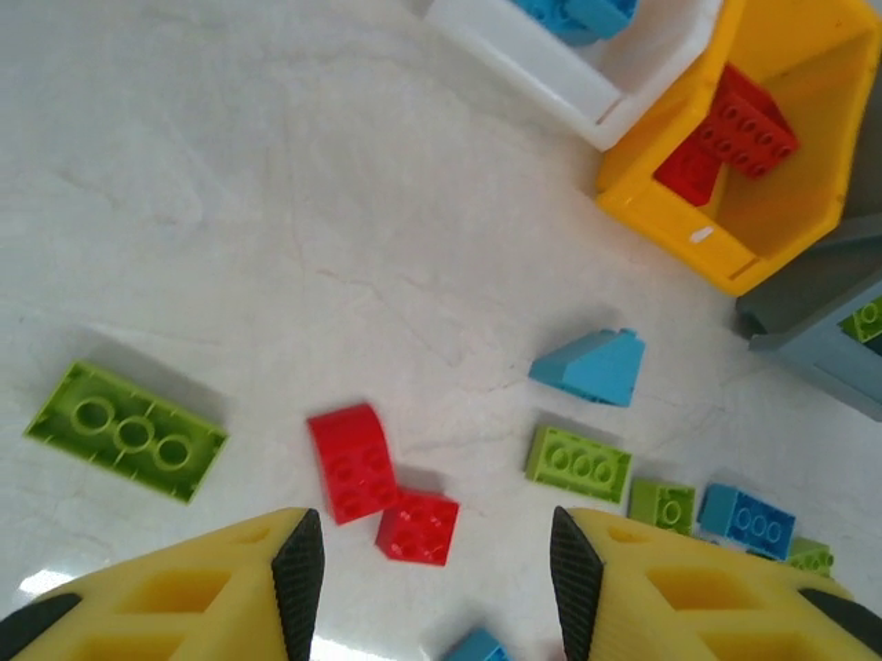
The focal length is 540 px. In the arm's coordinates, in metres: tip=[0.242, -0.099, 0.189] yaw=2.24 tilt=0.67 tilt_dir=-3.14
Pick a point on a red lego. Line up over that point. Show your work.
Red lego: at (350, 439)
Where the gripper would land: (268, 430)
Error right in the picture ≈ 0.034 m
Error up in the picture ≈ -0.004 m
Picture right, in the arm's axes = (cos(yaw), sin(yaw)) = (cos(2.24), sin(2.24)) = (-0.620, 0.784)
Picture up, in the arm's axes = (-sin(yaw), cos(yaw)) = (-0.784, -0.620)
Move = error right × picture right + error up × picture up = 0.034 × (-0.620, 0.784) + (-0.004) × (-0.784, -0.620) = (-0.018, 0.029) m
Goal = tip + move = (0.242, -0.099) + (-0.018, 0.029) = (0.224, -0.070) m
Distance to move = √((-0.018)² + 0.029²) = 0.034 m
Lined up already (within 0.02 m)? 0.034 ≥ 0.02, so no
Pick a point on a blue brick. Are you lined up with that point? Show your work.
Blue brick: at (733, 515)
Where the gripper would land: (268, 430)
Error right in the picture ≈ 0.284 m
Error up in the picture ≈ -0.069 m
Picture right, in the arm's axes = (cos(yaw), sin(yaw)) = (cos(2.24), sin(2.24)) = (-0.620, 0.784)
Picture up, in the arm's axes = (-sin(yaw), cos(yaw)) = (-0.784, -0.620)
Move = error right × picture right + error up × picture up = 0.284 × (-0.620, 0.784) + (-0.069) × (-0.784, -0.620) = (-0.122, 0.265) m
Goal = tip + move = (0.242, -0.099) + (-0.122, 0.265) = (0.120, 0.166) m
Distance to move = √((-0.122)² + 0.265²) = 0.292 m
Lined up (within 0.02 m)? 0.292 ≥ 0.02, so no
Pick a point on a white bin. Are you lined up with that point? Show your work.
White bin: at (598, 88)
Where the gripper would land: (268, 430)
Error right in the picture ≈ 0.154 m
Error up in the picture ≈ 0.170 m
Picture right, in the arm's axes = (cos(yaw), sin(yaw)) = (cos(2.24), sin(2.24)) = (-0.620, 0.784)
Picture up, in the arm's axes = (-sin(yaw), cos(yaw)) = (-0.784, -0.620)
Move = error right × picture right + error up × picture up = 0.154 × (-0.620, 0.784) + 0.170 × (-0.784, -0.620) = (-0.229, 0.015) m
Goal = tip + move = (0.242, -0.099) + (-0.229, 0.015) = (0.013, -0.084) m
Distance to move = √((-0.229)² + 0.015²) = 0.229 m
Lined up (within 0.02 m)? 0.229 ≥ 0.02, so no
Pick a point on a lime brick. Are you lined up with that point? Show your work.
Lime brick: at (571, 462)
Where the gripper would land: (268, 430)
Error right in the picture ≈ 0.162 m
Error up in the picture ≈ -0.025 m
Picture right, in the arm's axes = (cos(yaw), sin(yaw)) = (cos(2.24), sin(2.24)) = (-0.620, 0.784)
Picture up, in the arm's axes = (-sin(yaw), cos(yaw)) = (-0.784, -0.620)
Move = error right × picture right + error up × picture up = 0.162 × (-0.620, 0.784) + (-0.025) × (-0.784, -0.620) = (-0.081, 0.143) m
Goal = tip + move = (0.242, -0.099) + (-0.081, 0.143) = (0.161, 0.044) m
Distance to move = √((-0.081)² + 0.143²) = 0.164 m
Lined up (within 0.02 m)? 0.164 ≥ 0.02, so no
